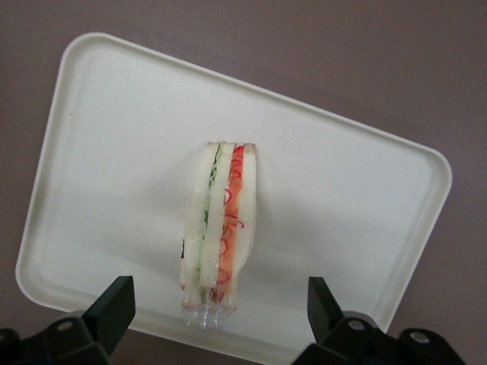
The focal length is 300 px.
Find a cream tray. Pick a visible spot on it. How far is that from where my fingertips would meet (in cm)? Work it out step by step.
Where the fingertips would meet: at (223, 280), depth ≈ 16.3 cm
Cream tray: at (115, 152), depth ≈ 27.8 cm
Forward = object depth − fingertip depth = 27.8 − 16.3 = 11.5 cm
Right of the fingertips ≈ -11.1 cm
Down from the fingertips ≈ -8.5 cm
Distance = √(forward² + right² + down²) = √(11.5² + (-11.1)² + (-8.5)²) = 18.1 cm
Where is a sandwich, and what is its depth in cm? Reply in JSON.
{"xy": [220, 227], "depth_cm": 21.9}
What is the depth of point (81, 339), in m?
0.097
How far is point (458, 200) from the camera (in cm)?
30.1
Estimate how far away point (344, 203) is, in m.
0.295
